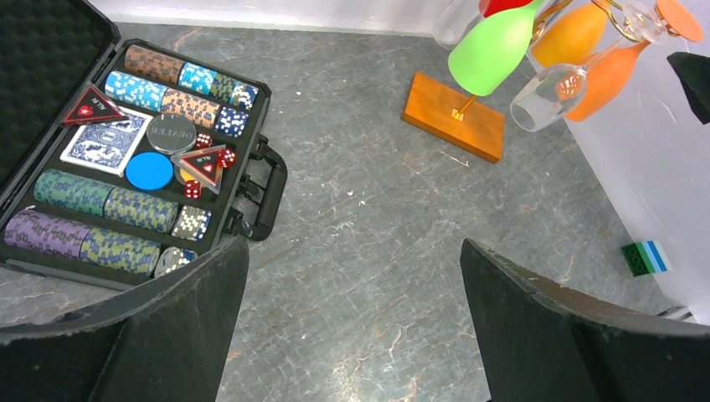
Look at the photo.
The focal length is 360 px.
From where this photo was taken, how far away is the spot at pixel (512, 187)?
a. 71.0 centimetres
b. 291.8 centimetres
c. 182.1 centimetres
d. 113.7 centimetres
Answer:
a
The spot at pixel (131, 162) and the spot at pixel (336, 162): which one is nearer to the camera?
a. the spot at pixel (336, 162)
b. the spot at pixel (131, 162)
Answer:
b
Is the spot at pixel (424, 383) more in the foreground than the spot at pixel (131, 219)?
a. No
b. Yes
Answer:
a
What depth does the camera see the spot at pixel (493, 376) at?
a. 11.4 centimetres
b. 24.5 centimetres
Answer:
a
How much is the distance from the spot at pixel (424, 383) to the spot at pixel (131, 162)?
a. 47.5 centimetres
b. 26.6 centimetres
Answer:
a
